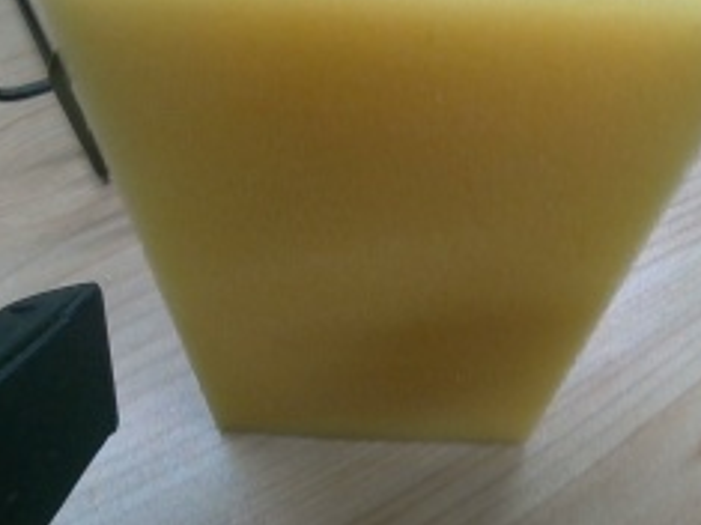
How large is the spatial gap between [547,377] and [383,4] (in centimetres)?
8.0

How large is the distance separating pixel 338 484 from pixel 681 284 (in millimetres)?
105

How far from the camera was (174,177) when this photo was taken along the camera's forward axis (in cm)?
8.0

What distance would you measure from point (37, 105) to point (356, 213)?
16.3cm

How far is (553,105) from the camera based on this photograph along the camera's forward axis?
6.8 centimetres

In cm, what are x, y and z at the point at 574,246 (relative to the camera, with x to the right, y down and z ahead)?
(3.0, -0.2, 8.6)

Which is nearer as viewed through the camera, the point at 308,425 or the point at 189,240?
the point at 189,240

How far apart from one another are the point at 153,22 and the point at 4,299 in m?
0.128

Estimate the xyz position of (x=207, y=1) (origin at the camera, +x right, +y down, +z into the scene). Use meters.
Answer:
(-0.013, -0.024, 0.061)

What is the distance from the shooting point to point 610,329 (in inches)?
6.40

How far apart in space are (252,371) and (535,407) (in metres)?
0.056

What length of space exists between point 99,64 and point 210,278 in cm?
3.9

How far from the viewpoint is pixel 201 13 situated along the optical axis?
61 millimetres

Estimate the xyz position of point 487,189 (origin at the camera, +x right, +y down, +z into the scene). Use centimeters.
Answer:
(1.7, -0.9, 7.8)

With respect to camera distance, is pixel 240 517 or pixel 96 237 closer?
pixel 240 517

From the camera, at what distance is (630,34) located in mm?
60

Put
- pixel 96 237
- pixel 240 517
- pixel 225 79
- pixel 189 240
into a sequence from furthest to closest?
pixel 96 237 > pixel 240 517 > pixel 189 240 > pixel 225 79

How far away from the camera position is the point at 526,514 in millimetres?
137

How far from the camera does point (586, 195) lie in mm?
78

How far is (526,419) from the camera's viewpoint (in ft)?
0.438

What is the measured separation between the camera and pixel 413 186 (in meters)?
0.079

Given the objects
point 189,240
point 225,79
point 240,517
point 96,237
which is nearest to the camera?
point 225,79

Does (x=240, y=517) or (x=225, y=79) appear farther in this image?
(x=240, y=517)
